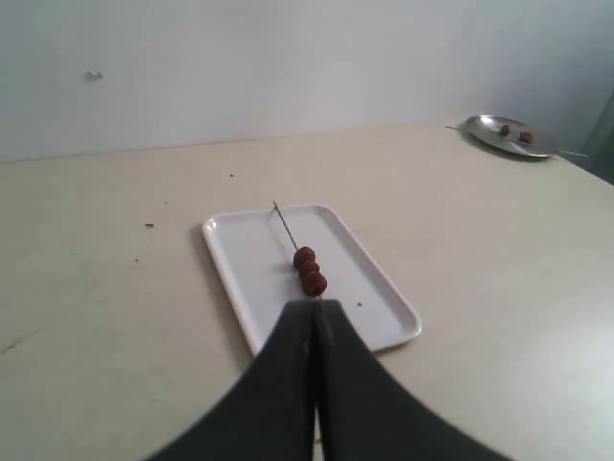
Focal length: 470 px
- point (198, 310)/point (470, 206) farther from lens: Point (470, 206).
- point (597, 140)/point (503, 279) farther from lens: Point (597, 140).
- point (155, 354)/point (303, 46) farther from lens: Point (303, 46).
- point (500, 433) camera depth: 437 mm.
- point (503, 279)–point (155, 354) distance: 445 mm.
